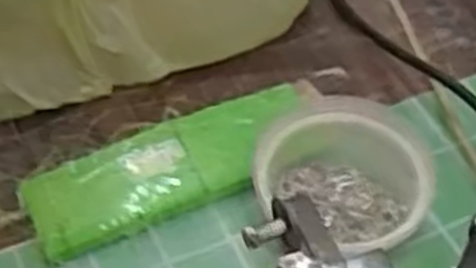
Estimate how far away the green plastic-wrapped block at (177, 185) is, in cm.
55.9
